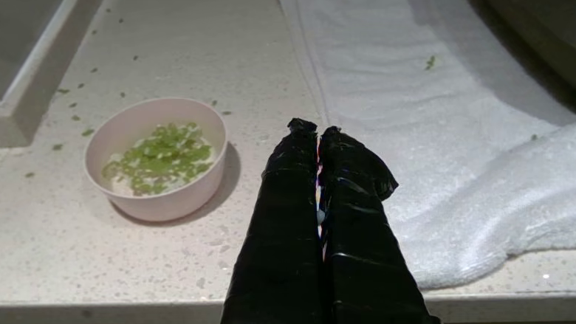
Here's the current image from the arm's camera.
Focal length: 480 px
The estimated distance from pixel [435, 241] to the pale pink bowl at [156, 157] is 243 mm.
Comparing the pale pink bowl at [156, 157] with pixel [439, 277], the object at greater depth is the pale pink bowl at [156, 157].
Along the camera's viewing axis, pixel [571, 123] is 437 mm out.
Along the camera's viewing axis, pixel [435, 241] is 355 mm out.
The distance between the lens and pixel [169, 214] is 385 mm.
